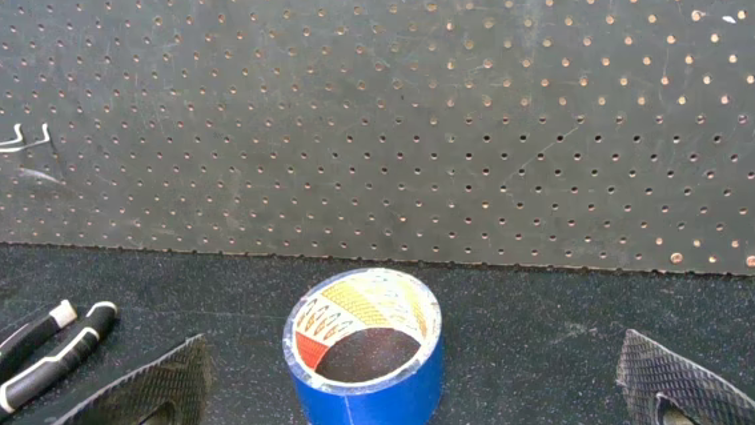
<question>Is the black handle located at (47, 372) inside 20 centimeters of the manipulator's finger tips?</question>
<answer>No</answer>
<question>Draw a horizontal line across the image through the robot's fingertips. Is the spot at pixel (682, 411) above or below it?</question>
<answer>The spot at pixel (682, 411) appears below the robot's fingertips in the image.</answer>
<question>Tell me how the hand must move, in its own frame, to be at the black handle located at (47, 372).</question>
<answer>It's 23.9 centimeters left, 15.2 centimeters down and 11.6 centimeters forward in the gripper's frame.</answer>
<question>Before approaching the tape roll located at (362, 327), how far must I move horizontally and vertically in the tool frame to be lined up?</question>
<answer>Aligning the claw with the tape roll located at (362, 327) in the tool frame takes 3.8 centimeters left and 13.5 centimeters down.</answer>
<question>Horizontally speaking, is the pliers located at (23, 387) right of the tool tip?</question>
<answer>No</answer>
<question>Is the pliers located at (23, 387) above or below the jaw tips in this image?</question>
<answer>In the image, the pliers located at (23, 387) is below the jaw tips.</answer>
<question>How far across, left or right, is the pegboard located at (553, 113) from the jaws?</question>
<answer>Should be 9.0 centimeters right.</answer>
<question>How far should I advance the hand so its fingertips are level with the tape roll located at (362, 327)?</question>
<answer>About 14.4 centimeters along the axis.</answer>
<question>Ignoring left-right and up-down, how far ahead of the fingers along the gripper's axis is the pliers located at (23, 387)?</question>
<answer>About 10.5 centimeters.</answer>
